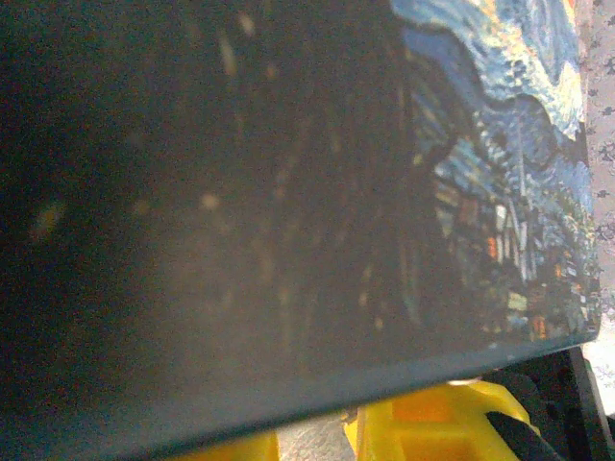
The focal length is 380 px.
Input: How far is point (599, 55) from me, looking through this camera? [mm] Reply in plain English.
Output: It's roughly 510 millimeters from the lens.
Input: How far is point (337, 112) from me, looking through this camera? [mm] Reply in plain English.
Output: It's roughly 53 millimeters from the lens.
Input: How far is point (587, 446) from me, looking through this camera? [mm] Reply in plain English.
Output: It's roughly 138 millimeters from the lens.
